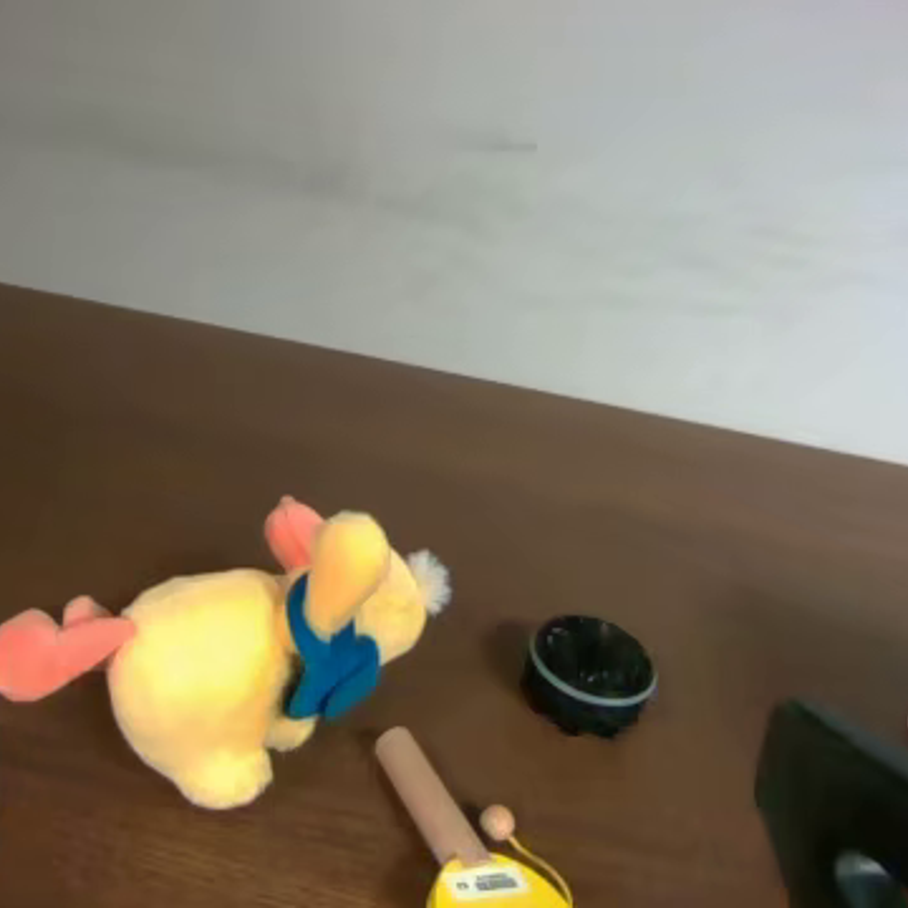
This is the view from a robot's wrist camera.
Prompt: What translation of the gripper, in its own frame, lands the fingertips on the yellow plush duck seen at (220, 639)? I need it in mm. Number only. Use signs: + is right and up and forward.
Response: (-51, -98, 141)

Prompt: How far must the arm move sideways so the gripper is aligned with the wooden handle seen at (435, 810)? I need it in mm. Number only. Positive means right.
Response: 19

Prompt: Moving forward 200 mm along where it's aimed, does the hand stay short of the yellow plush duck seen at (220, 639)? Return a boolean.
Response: false

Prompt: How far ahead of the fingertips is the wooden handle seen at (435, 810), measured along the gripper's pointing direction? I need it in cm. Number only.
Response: 12.4

